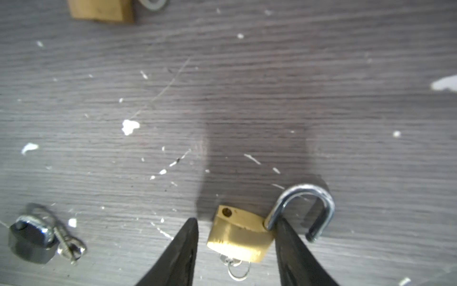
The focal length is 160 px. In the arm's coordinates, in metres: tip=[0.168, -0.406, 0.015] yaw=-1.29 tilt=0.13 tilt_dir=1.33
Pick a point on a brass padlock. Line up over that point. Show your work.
Brass padlock: pixel (237, 235)
Spot straight below the gripper: (233, 229)
Error right in the picture: about 0.003 m
Error up in the picture: about 0.004 m
Picture right, in the arm's axes = (cos(yaw), sin(yaw)) = (cos(-1.29), sin(-1.29)) = (0.277, -0.961)
Picture up, in the arm's axes = (-sin(yaw), cos(yaw)) = (0.961, 0.277)
Move = error right * picture right + error up * picture up = 0.003 * (0.277, -0.961) + 0.004 * (0.961, 0.277) = (0.005, -0.002) m
Goal = tip + move = (0.168, -0.406) + (0.005, -0.002) = (0.173, -0.408) m
Distance to move = sqrt(0.005^2 + (-0.002)^2) = 0.005 m
Lined up already (within 0.02 m)? 0.005 < 0.02, so yes
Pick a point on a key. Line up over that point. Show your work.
Key: pixel (63, 242)
Spot straight below the gripper: (233, 229)
Error right in the picture: about -0.135 m
Error up in the picture: about -0.039 m
Picture right, in the arm's axes = (cos(yaw), sin(yaw)) = (cos(-1.29), sin(-1.29)) = (0.277, -0.961)
Picture up, in the arm's axes = (-sin(yaw), cos(yaw)) = (0.961, 0.277)
Move = error right * picture right + error up * picture up = -0.135 * (0.277, -0.961) + (-0.039) * (0.961, 0.277) = (-0.075, 0.119) m
Goal = tip + move = (0.168, -0.406) + (-0.075, 0.119) = (0.093, -0.287) m
Distance to move = sqrt((-0.075)^2 + 0.119^2) = 0.141 m
Lined up already (within 0.02 m)? 0.141 >= 0.02, so no
